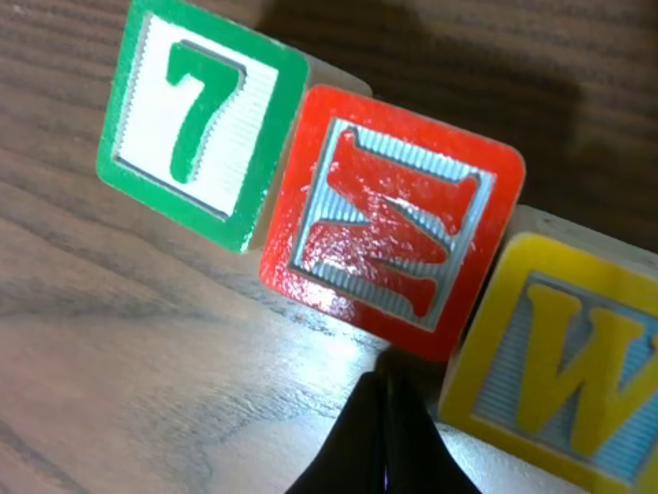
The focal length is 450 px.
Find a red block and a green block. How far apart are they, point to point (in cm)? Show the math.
Red block: at (390, 218), depth ≈ 5.9 cm
Green block: at (198, 124), depth ≈ 6.3 cm
Offset across the image ≈ 3.1 cm
Depth offset = 6.3 - 5.9 = 0.4 cm
Distance = √(offset across the image² + depth offset²) = √(3.1² + 0.4²) = 3.1 cm
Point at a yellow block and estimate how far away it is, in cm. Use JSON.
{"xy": [595, 364], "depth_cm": 5.5}
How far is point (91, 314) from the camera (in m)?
0.12
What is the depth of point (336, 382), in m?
0.10
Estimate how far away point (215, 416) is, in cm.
11.3
